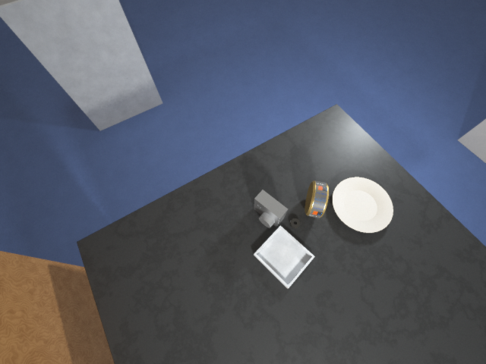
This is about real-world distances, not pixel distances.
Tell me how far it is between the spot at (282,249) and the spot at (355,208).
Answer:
8.4in
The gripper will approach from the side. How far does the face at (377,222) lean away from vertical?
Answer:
69 deg
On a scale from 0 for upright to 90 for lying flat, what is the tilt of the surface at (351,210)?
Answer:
89 deg
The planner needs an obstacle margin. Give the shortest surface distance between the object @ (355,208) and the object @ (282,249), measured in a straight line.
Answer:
4.3in
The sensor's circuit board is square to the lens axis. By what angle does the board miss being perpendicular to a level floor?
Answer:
64 deg
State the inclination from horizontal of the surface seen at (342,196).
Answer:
22 deg
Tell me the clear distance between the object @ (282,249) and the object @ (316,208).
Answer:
2.4in
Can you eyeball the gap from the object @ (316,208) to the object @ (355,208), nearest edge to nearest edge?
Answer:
1.1in
